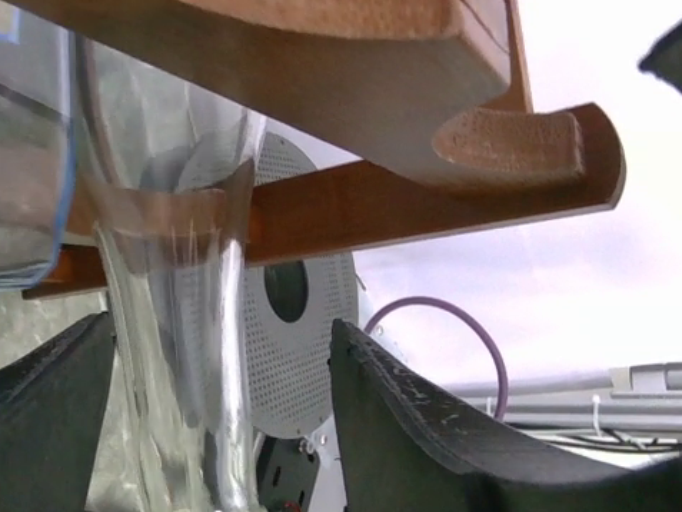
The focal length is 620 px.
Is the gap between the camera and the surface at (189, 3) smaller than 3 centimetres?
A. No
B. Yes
A
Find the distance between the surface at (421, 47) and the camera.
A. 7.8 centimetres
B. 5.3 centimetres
A
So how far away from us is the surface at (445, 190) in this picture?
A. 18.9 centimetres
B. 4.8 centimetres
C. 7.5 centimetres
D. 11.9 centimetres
A
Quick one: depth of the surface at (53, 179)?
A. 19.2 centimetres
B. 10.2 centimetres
B
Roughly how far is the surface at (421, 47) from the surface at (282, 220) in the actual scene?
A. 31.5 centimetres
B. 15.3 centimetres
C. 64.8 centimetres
B
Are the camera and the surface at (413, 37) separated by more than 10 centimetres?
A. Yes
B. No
B
